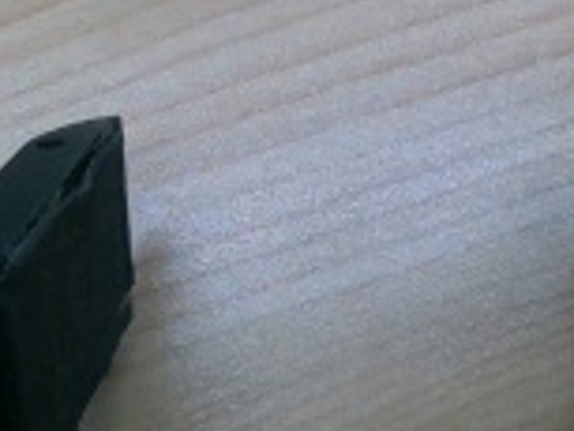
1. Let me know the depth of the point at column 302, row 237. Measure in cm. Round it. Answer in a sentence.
The z-distance from the camera to the point at column 302, row 237 is 11 cm.
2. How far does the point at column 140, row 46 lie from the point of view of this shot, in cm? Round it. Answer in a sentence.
Along the camera's viewing axis, the point at column 140, row 46 is 13 cm out.
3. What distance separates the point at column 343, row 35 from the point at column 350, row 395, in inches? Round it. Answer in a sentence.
Measured point to point, the point at column 343, row 35 and the point at column 350, row 395 are 2 in apart.
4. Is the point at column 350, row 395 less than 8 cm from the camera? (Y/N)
N
